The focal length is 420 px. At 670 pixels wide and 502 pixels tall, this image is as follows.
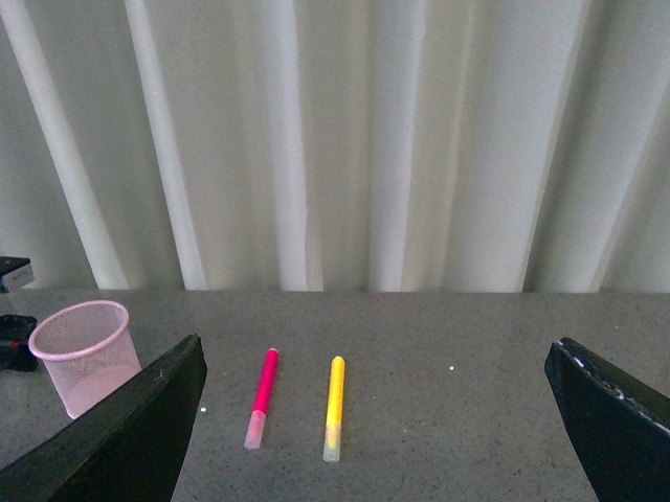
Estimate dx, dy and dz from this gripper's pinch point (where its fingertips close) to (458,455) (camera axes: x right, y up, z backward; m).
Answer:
(0.111, -0.170, -0.299)

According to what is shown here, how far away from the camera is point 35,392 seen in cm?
47.3

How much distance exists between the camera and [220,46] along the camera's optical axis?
519mm

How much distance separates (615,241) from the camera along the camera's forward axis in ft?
1.960

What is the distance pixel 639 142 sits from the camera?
520mm

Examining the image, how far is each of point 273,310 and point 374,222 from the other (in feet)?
0.651

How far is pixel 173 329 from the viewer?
1.882ft

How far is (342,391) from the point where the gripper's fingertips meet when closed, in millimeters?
388

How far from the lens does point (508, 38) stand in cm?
49.4

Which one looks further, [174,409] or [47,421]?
[47,421]

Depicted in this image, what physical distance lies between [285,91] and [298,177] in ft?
0.363

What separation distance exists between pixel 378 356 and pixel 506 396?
0.503 ft

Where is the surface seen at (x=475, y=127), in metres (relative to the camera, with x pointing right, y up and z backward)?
(0.190, 0.175, -0.563)

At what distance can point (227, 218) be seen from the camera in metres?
0.627

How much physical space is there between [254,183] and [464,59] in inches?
13.05

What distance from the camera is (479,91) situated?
0.539 meters

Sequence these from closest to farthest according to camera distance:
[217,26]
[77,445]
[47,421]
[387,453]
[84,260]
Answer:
[77,445] < [387,453] < [47,421] < [217,26] < [84,260]

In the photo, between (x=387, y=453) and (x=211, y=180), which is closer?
(x=387, y=453)

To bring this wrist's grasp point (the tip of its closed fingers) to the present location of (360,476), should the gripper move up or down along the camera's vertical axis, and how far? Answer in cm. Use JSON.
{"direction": "down", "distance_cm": 18.1}

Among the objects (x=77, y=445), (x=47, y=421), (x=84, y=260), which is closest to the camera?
(x=77, y=445)

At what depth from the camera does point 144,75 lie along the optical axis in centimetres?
49.1

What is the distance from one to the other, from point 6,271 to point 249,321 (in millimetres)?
289

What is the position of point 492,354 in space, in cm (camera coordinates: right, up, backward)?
(19.9, -12.4, -52.6)

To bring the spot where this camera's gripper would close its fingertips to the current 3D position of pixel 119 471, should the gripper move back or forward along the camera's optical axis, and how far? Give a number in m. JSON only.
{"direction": "back", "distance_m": 0.032}

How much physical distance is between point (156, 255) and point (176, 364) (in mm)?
651

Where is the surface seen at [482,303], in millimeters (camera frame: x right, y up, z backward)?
(221, -72, -626)

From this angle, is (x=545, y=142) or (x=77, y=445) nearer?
(x=77, y=445)
